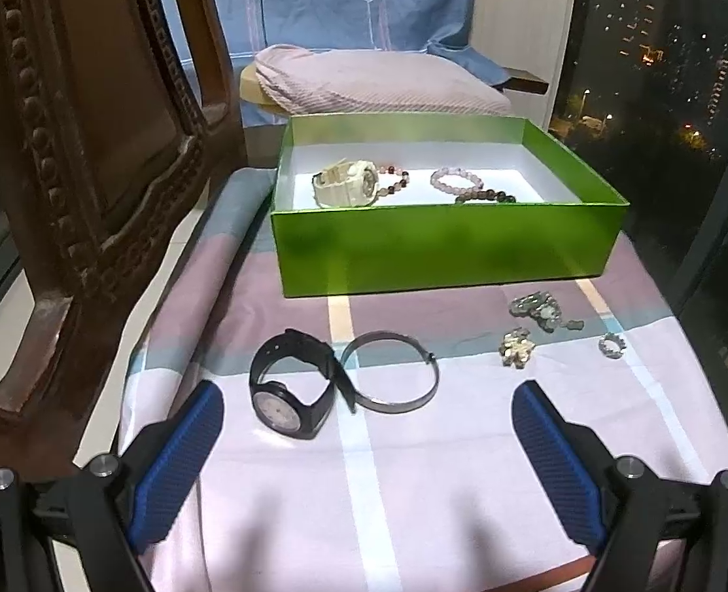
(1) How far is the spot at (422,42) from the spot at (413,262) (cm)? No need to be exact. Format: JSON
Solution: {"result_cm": 94}
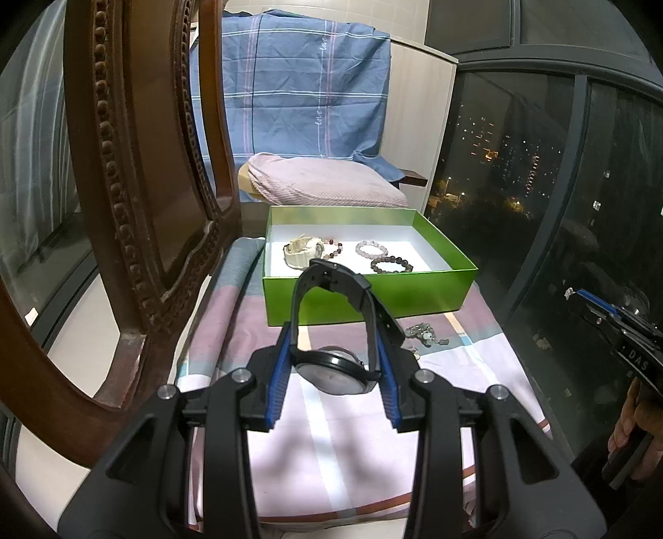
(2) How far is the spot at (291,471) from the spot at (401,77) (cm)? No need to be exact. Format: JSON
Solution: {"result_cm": 134}
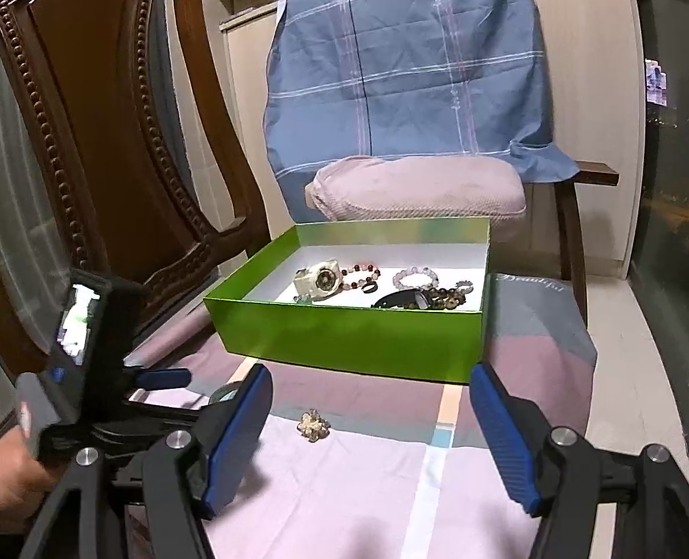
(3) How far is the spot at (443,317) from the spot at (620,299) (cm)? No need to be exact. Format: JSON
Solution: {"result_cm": 111}
